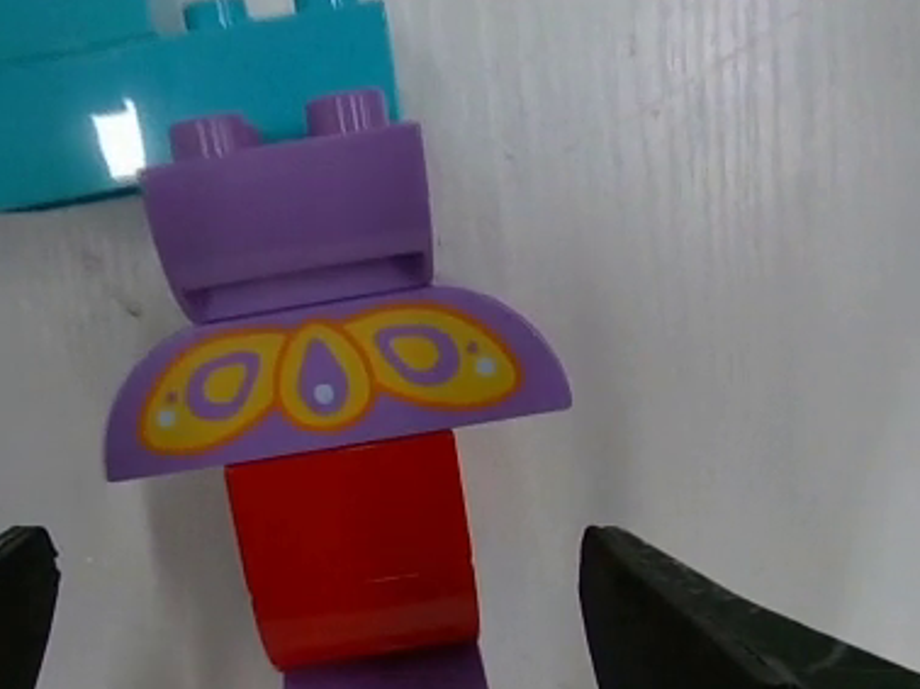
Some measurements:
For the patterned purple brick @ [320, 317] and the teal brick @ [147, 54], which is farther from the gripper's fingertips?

the teal brick

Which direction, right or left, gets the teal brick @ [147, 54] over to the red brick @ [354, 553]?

right

